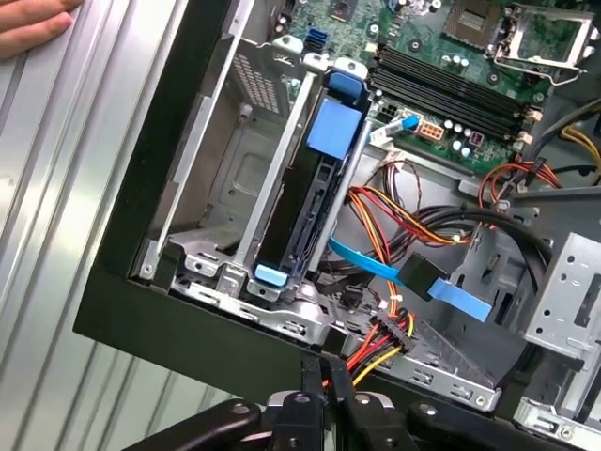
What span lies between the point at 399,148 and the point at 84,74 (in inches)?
11.92

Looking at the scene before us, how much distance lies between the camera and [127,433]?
366 mm

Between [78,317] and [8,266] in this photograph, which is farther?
[8,266]

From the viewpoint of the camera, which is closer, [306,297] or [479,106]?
[306,297]

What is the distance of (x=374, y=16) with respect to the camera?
0.323m

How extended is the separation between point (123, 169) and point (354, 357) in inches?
11.21

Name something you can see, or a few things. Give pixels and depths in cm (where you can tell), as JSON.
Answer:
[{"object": "drive cage", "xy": [211, 178], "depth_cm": 32.7}, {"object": "flat blue data cable", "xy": [441, 287]}]

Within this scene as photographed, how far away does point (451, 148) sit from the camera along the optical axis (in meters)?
0.328

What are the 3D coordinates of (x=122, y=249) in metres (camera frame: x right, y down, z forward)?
(-0.086, 0.009, 0.179)

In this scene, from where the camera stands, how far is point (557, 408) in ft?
0.646

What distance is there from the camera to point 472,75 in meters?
0.326

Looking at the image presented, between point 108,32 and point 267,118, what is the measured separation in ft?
0.557

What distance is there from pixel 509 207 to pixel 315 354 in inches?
9.25

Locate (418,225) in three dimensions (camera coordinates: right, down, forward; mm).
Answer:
(87, -4, 273)

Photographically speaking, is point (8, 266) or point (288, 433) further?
point (8, 266)

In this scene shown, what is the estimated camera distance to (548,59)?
0.322 meters

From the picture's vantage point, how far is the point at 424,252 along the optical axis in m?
0.351

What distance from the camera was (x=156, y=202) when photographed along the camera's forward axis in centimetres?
17.9
